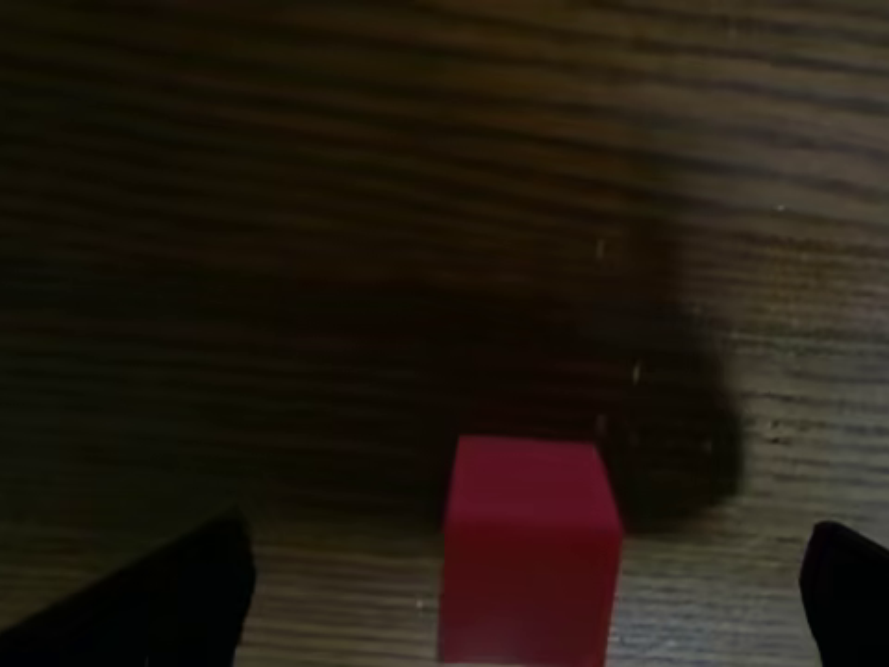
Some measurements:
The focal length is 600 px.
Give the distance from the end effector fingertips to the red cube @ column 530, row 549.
1.2 centimetres.
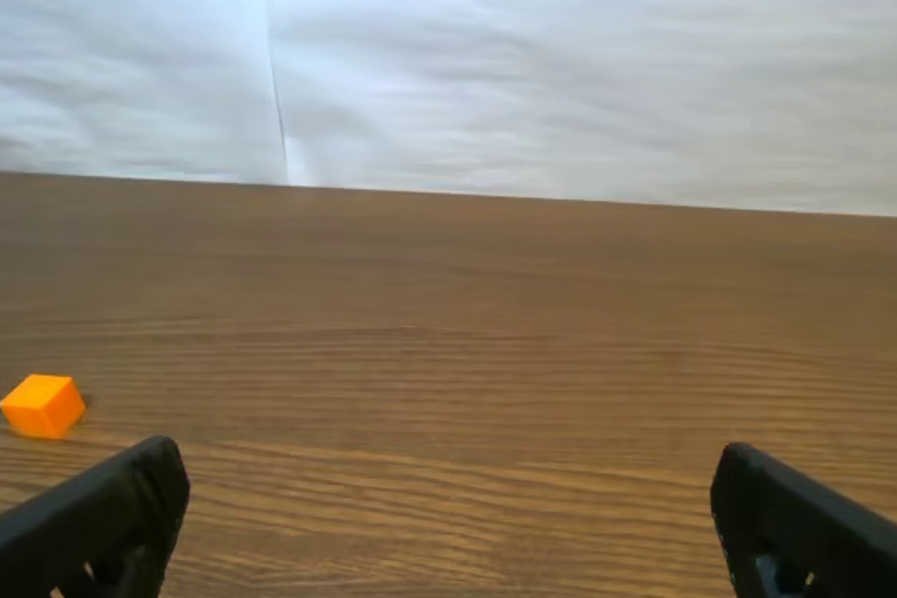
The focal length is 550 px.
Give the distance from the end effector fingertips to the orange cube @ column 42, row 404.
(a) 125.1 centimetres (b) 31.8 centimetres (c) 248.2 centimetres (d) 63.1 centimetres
(b) 31.8 centimetres
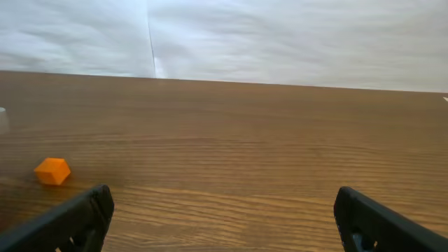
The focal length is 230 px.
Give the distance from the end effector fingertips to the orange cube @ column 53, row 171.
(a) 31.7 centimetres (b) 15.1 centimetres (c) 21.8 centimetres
(a) 31.7 centimetres
